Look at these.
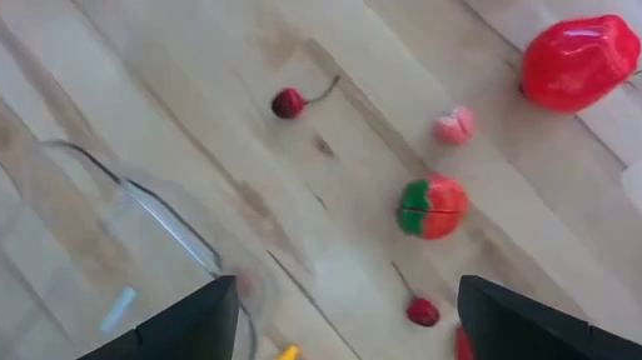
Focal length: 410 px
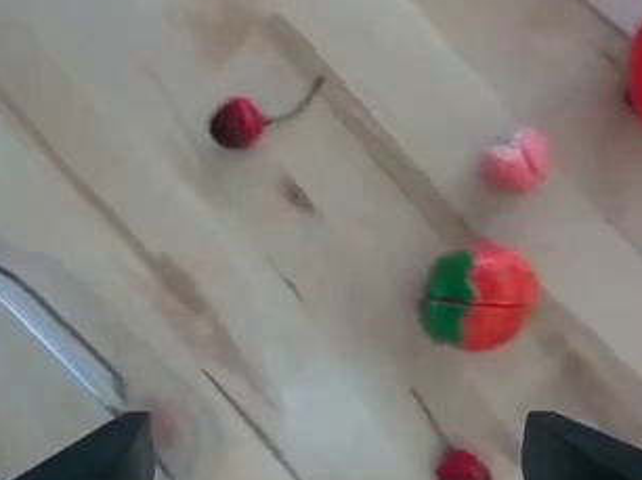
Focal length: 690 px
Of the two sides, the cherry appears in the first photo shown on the right.
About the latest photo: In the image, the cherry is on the right.
